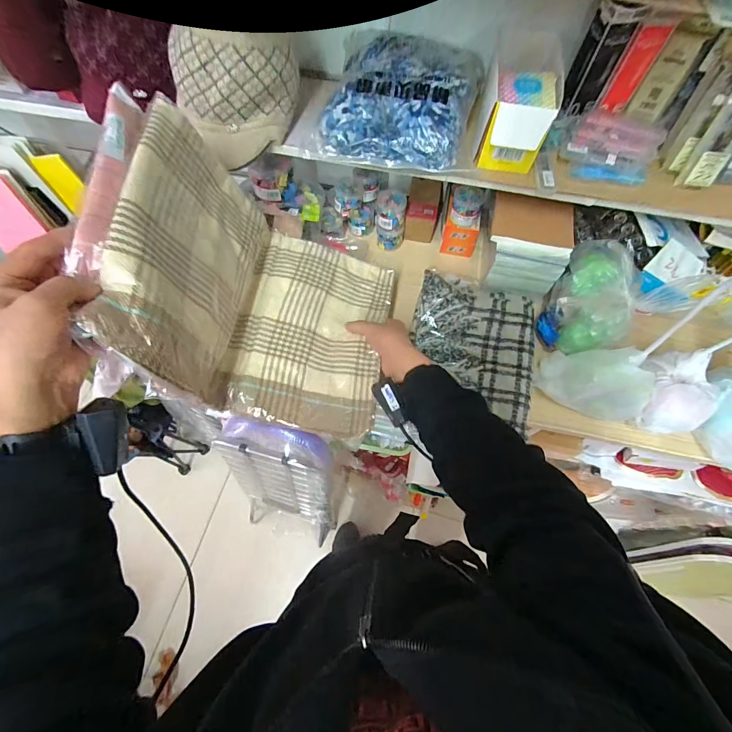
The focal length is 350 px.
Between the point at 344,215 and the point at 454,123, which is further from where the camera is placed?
the point at 344,215

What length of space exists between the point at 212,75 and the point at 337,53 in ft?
0.87

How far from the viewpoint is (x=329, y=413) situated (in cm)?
55.3

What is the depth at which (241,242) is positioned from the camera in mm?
560

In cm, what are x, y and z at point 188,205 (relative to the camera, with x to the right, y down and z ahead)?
(-23.2, -20.9, 46.2)

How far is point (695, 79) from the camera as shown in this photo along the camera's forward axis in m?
0.54

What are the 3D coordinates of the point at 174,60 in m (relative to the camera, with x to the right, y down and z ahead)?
(-0.282, -0.450, 0.523)

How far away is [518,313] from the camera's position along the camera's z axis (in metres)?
0.67

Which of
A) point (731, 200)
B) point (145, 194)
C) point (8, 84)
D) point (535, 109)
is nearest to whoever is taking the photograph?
point (145, 194)

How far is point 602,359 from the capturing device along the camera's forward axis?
0.56m

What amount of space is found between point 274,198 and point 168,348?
1.635 ft

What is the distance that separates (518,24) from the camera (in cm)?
56.8

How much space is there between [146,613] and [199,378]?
4.314ft

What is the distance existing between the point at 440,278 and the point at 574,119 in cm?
32.7

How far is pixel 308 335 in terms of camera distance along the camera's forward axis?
1.971ft

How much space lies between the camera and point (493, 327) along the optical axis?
66.2 centimetres

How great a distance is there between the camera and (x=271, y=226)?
68.1 cm

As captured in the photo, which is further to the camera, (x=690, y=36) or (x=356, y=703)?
(x=690, y=36)

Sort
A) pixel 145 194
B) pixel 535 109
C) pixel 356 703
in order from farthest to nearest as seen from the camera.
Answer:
1. pixel 535 109
2. pixel 145 194
3. pixel 356 703

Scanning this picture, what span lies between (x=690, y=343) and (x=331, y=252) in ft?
2.40

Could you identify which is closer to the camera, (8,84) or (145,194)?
(145,194)

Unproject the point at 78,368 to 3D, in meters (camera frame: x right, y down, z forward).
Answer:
(-0.268, 0.002, 0.330)

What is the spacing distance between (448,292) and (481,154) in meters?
0.22
